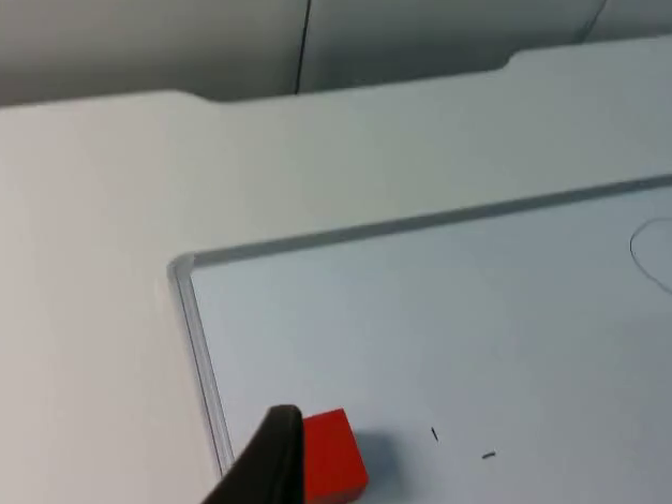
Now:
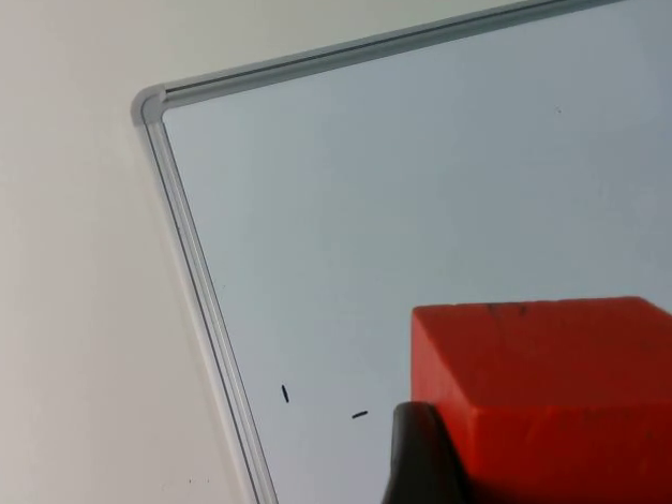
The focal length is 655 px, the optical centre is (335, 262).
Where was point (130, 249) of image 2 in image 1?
[155, 373]
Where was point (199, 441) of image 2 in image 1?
out of view
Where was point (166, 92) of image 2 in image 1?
[194, 257]
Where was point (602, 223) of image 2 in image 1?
[542, 367]
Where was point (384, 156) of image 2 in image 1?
[363, 309]
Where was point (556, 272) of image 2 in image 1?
[507, 405]
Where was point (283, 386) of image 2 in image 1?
hidden
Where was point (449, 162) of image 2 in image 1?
[415, 315]
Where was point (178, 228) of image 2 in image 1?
[195, 358]
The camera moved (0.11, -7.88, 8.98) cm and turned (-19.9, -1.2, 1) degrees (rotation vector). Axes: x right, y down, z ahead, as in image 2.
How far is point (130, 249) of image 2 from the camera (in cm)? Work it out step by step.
Same point in image 1: (155, 373)
Lens distortion: small
Without the rotation = (155, 373) rotated by (19.9, 1.2, -1) degrees = (170, 146)
Shift in y = 146 - 249 = -103 px
Pixels from centre = 146 - 262 = -116 px
Depth = (focal length × move down - pixels from centre × move ahead) / shift = (655 × (-7.88) - (-116) × 8.98) / (-103) = (-5161.4 - (-1041.68)) / (-103) = -4119.72 / (-103) = 40.0 cm
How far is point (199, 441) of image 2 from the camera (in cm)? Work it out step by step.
Same point in image 1: out of view, so can't triangulate
Depth ≈ 37.5 cm
